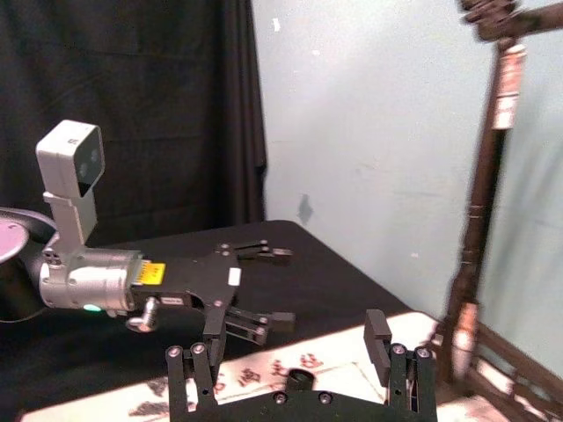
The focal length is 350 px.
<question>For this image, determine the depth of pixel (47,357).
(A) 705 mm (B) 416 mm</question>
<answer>(B) 416 mm</answer>
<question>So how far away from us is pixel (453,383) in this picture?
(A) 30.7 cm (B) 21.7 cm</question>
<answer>(A) 30.7 cm</answer>
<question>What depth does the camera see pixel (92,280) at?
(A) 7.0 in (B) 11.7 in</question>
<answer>(B) 11.7 in</answer>
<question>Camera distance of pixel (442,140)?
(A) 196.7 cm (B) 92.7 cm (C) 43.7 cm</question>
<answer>(C) 43.7 cm</answer>
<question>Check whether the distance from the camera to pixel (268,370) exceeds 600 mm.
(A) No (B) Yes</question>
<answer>(A) No</answer>
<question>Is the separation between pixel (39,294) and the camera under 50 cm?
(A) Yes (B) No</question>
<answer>(A) Yes</answer>
